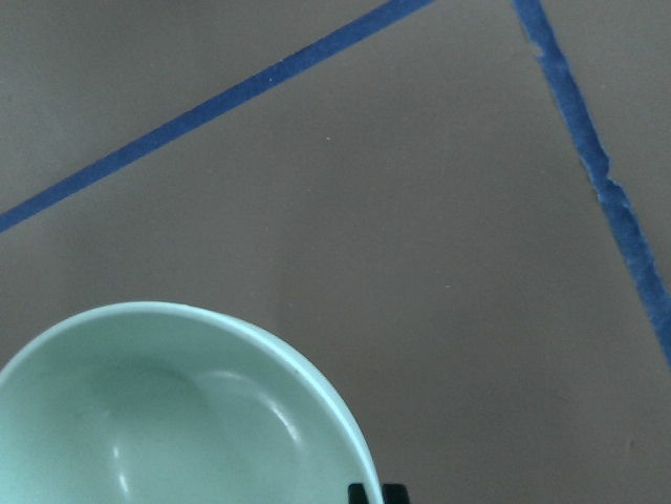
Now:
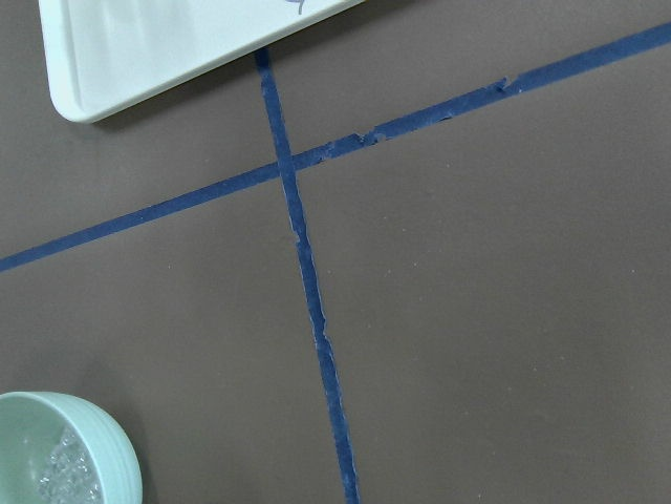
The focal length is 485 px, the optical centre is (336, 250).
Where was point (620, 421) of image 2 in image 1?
out of view
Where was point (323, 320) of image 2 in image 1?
[605, 159]
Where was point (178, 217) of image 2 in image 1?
[331, 66]
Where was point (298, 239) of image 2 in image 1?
[541, 53]
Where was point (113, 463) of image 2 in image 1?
[332, 419]
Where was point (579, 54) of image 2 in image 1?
out of view
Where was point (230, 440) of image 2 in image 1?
[472, 364]
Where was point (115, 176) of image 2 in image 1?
[215, 33]
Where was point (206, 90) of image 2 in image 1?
out of view
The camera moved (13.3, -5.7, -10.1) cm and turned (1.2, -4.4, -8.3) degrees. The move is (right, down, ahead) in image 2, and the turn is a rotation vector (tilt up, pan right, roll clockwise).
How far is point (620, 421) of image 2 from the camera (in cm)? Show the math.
In image 1: out of view, so can't triangulate
Depth by eye ≈ 23.0 cm
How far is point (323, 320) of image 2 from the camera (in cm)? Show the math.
In image 1: (605, 159)
Lens distortion: small
Corrected for the turn = (605, 159) rotated by (-1.2, 4.4, 8.3) degrees = (665, 210)
Shift in x = 665 − 323 = 342 px
Pixels from centre = 665 − 336 = 329 px
Depth = (focal length × move right − pixels from centre × move ahead) ÷ shift = (485 × 13.3 − 329 × (-10.1)) ÷ 342 = (6450.5 − (-3322.9)) ÷ 342 = 9773.4 ÷ 342 = 28.6 cm
